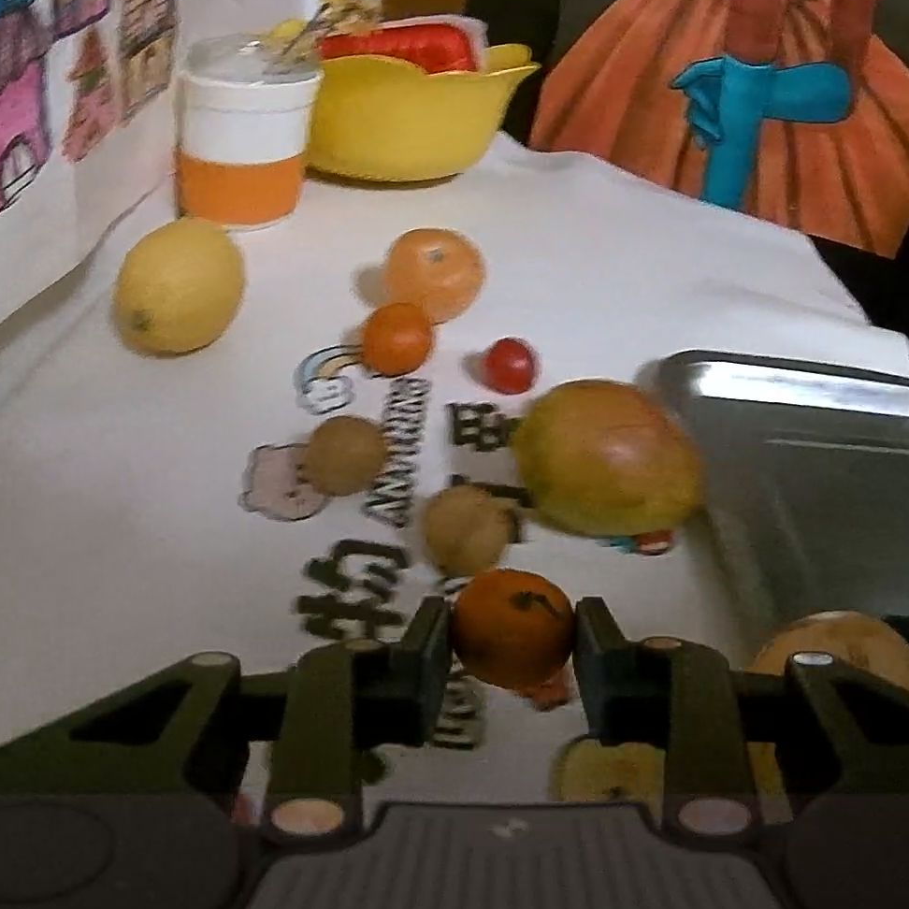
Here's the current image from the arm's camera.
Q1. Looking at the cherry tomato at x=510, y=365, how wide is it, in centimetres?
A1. That'd be about 2.4 cm.

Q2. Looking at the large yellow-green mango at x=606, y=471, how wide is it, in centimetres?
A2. That'd be about 6.7 cm.

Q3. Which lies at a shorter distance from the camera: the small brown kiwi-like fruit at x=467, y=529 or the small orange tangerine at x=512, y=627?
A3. The small orange tangerine.

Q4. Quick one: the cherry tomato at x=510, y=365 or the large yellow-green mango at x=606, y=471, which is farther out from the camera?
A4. The cherry tomato is more distant.

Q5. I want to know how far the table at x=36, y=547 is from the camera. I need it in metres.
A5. Estimated at 0.183 m.

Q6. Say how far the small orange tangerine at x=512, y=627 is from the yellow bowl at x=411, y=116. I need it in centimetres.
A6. 37.1 cm

